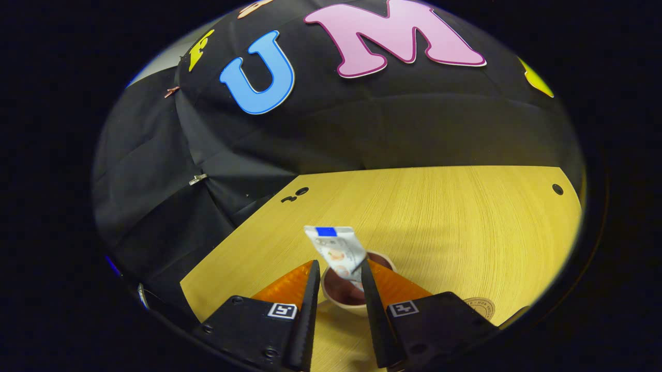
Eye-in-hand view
<question>camera to point (420,184) distance pls
A. 20 cm
B. 40 cm</question>
<answer>B</answer>
<question>Please estimate how far point (384,171) lies from point (371,266).
A. 45 cm
B. 21 cm</question>
<answer>A</answer>
<question>What distance separates point (412,259) from the camera?
A. 189 cm
B. 93 cm
C. 45 cm
D. 22 cm</question>
<answer>D</answer>
<question>what depth is point (214,229) at
A. 192 cm
B. 74 cm
C. 46 cm
D. 119 cm</question>
<answer>B</answer>
<question>What is the distance between point (214,229) and point (420,184), measured point to point?
A. 155 cm
B. 101 cm</question>
<answer>B</answer>
<question>Taking 10 cm as the threshold, is point (450,98) beyond it from the camera?
A. Yes
B. No</question>
<answer>A</answer>
